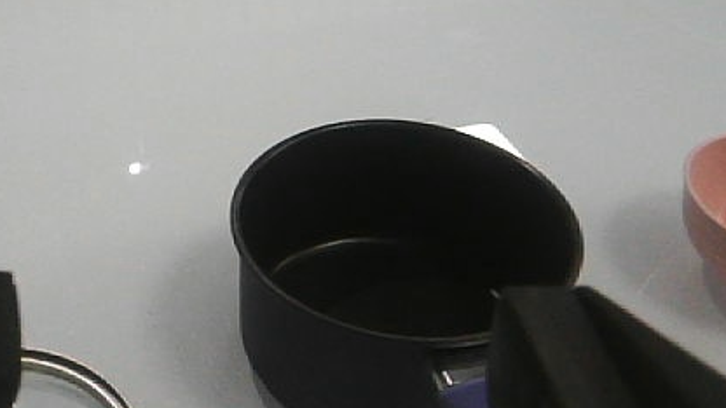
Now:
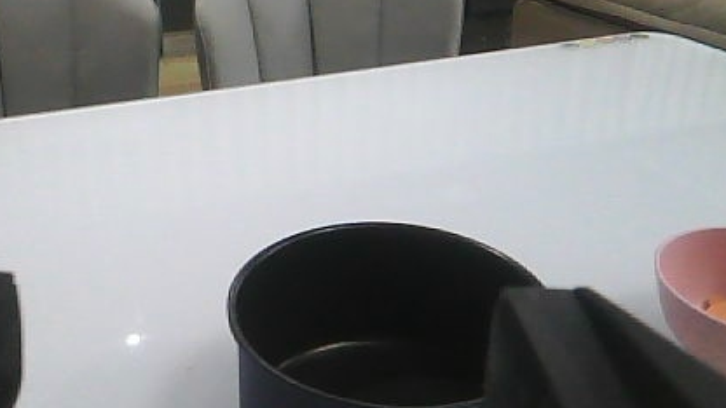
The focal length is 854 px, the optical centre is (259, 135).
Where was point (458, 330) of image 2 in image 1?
[469, 235]
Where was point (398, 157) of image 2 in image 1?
[416, 28]
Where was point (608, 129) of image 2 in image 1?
[642, 4]
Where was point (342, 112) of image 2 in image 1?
out of view
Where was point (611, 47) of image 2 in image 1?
out of view
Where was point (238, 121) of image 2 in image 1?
out of view
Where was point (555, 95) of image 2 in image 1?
out of view
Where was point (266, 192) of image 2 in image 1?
[274, 62]
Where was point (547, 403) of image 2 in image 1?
on the gripper
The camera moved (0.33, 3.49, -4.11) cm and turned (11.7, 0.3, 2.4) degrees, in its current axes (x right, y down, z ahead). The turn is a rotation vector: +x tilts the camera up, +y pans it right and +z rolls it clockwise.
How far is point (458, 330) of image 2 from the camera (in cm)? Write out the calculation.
Same point in image 1: (469, 235)
Lens distortion: small
With the camera's turn undone = (469, 235) rotated by (-11.7, -0.3, -2.4) degrees = (482, 409)
Disparity in y = 409 - 330 = 79 px
Pixels from centre = 409 - 135 = 274 px
Depth = (focal length * move down - pixels from centre * move ahead) / disparity = (854 * 3.49 - 274 * (-4.11)) / 79 = (2980.46 - (-1126.14)) / 79 = 4106.6 / 79 = 52.0 cm
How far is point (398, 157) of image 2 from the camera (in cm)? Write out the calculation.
Same point in image 1: (416, 28)
Lens distortion: small
With the camera's turn undone = (416, 28) rotated by (-11.7, -0.3, -2.4) degrees = (410, 197)
Disparity in y = 197 - 157 = 40 px
Pixels from centre = 197 - 135 = 62 px
Depth = (focal length * move down - pixels from centre * move ahead) / disparity = (854 * 3.49 - 62 * (-4.11)) / 40 = (2980.46 - (-254.82)) / 40 = 3235.28 / 40 = 80.9 cm
